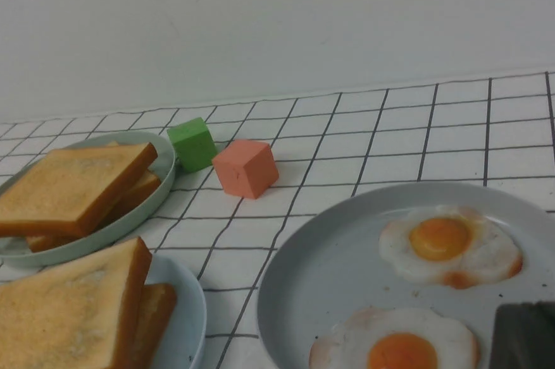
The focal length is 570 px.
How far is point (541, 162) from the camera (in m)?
0.418
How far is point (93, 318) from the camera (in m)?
0.329
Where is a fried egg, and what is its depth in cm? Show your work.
Position in the image: (395, 359)
Edges: (309, 361), (476, 366)
Size in the image = √((476 - 309)² + (366 - 361)²) = 167 px
True size ≈ 8.8 cm
Depth = focal length × true size / size in the image = 570 × 8.8 / 167 = 30.0 cm
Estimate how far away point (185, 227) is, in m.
0.463
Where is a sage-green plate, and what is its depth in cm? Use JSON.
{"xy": [6, 249], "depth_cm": 48.5}
